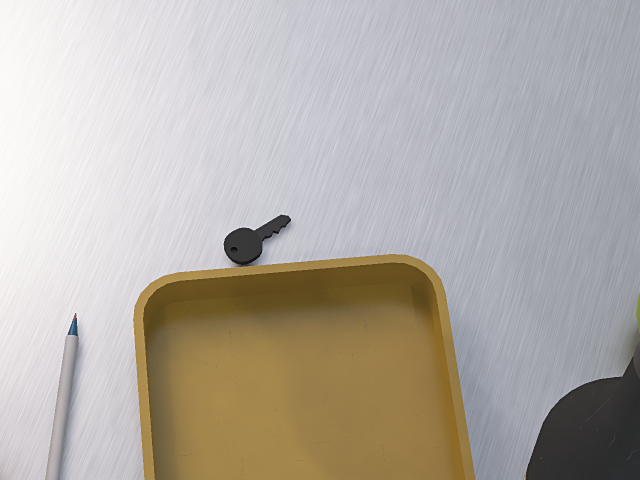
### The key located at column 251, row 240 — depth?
101.4 centimeters

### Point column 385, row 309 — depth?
99.6 centimeters

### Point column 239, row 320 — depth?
99.1 centimeters

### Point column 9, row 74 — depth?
106.5 centimeters

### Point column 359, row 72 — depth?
107.2 centimeters

